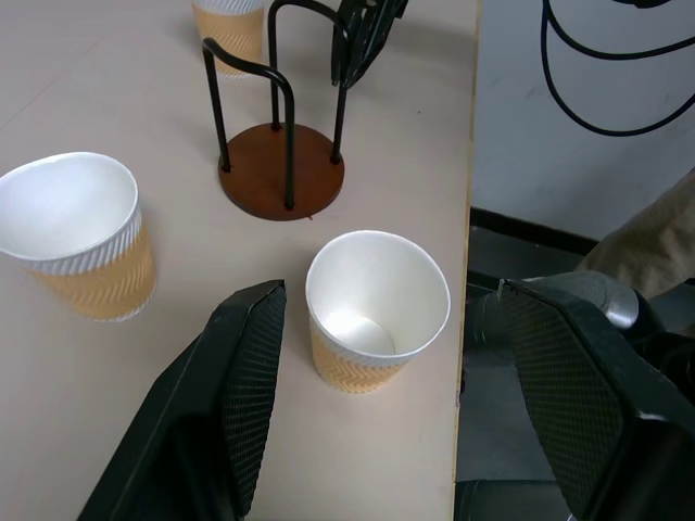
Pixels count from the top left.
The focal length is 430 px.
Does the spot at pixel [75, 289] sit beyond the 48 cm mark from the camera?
nope

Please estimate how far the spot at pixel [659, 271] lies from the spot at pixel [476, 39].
About 61.5 cm apart.

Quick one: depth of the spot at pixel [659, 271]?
Roughly 82.6 cm.

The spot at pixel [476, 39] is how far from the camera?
It's roughly 52.0 cm from the lens.

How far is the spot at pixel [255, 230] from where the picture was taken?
Approximately 33.0 cm.

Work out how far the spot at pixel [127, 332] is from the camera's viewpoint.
Its depth is about 27.2 cm.

